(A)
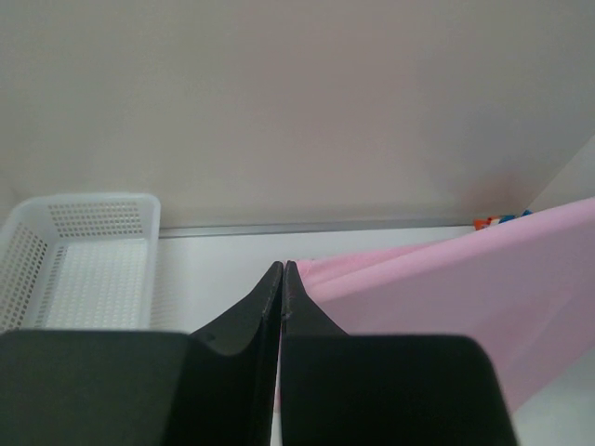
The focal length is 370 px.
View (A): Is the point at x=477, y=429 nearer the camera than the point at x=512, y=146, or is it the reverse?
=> The point at x=477, y=429.
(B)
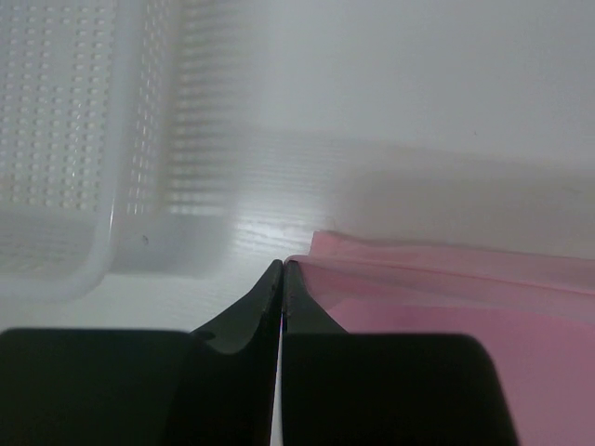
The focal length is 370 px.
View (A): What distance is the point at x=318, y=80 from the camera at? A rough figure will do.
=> Roughly 60 cm.
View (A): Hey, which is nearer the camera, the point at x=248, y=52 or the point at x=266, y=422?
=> The point at x=266, y=422.
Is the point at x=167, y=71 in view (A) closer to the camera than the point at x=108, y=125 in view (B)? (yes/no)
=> No.
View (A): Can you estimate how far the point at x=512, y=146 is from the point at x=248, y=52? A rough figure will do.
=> Roughly 60 cm.
